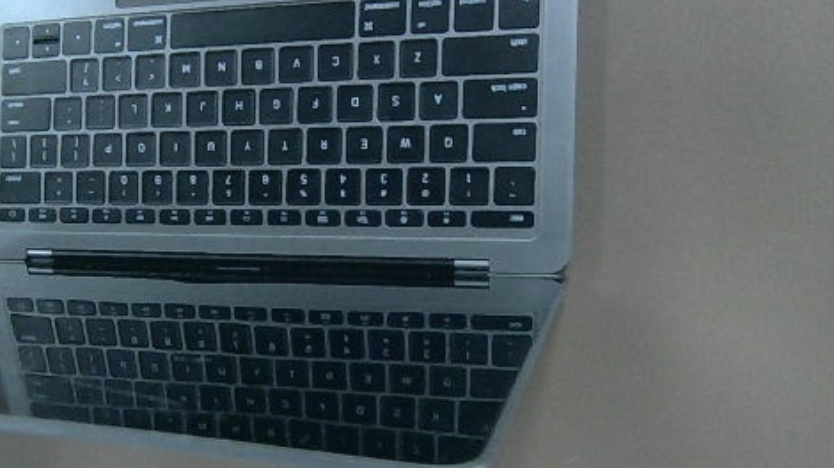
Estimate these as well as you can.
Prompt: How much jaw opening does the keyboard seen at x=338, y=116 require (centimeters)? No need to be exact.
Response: I'd estimate 10 cm.

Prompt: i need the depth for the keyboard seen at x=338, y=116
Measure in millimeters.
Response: Depth: 369 mm.

